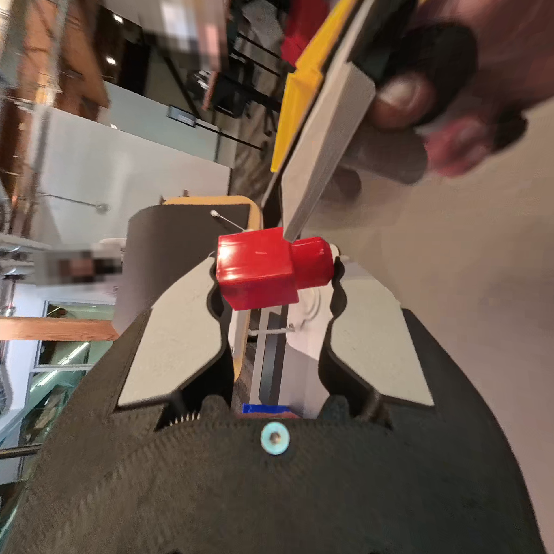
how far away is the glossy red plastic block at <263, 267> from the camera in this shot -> About 11.0 cm
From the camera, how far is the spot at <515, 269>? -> About 21.3 cm
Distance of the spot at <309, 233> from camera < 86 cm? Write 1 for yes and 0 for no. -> 1
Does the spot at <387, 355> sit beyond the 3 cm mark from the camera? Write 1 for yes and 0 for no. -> 1
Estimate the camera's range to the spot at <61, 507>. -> About 4.3 cm
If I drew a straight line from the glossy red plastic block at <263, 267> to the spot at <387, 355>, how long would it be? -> About 6.3 cm
